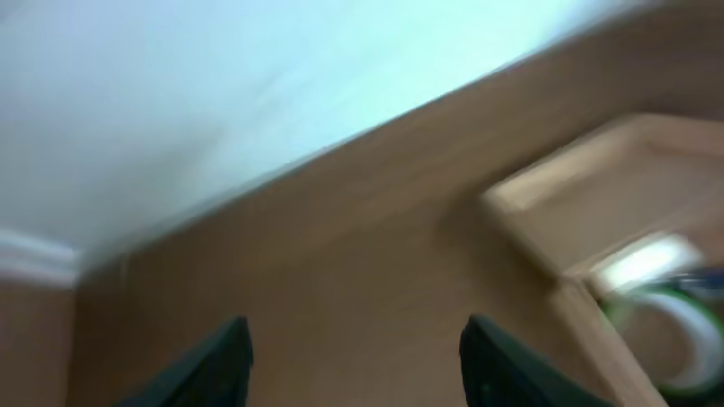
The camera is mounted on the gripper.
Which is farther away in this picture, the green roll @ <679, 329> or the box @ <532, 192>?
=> box
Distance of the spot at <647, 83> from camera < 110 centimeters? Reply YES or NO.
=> YES
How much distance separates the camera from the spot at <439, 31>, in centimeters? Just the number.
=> 45.5
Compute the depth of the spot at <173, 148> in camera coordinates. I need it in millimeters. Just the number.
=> 522
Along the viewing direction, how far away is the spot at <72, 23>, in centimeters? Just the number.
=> 34.8
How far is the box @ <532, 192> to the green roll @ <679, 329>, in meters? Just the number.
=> 0.197
